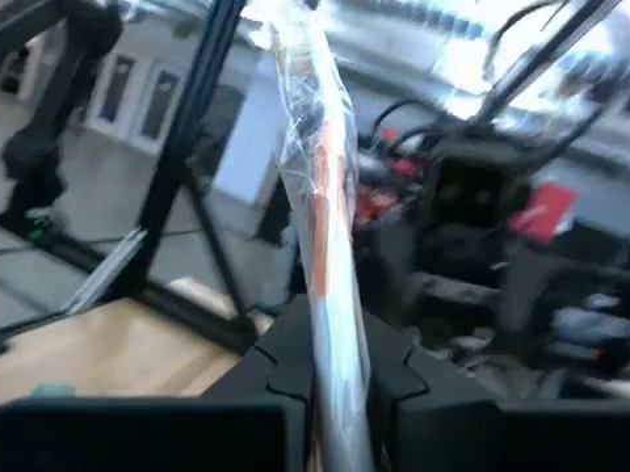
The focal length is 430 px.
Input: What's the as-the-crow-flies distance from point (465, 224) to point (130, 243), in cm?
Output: About 49.0 cm
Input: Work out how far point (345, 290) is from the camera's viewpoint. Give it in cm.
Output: About 7.9 cm
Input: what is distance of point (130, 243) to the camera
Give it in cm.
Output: About 59.1 cm
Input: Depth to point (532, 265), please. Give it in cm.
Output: About 21.6 cm
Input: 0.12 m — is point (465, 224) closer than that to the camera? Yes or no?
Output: No
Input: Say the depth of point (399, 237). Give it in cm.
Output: About 23.0 cm
